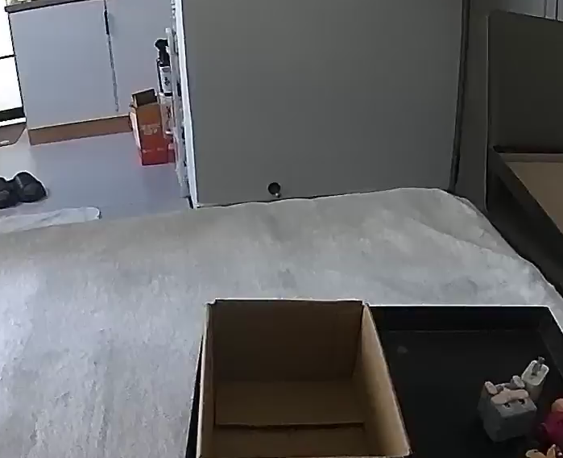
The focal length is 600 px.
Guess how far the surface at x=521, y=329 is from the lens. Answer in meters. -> 0.662 m
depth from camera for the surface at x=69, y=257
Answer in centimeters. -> 85.1 cm
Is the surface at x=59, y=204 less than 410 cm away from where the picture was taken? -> yes
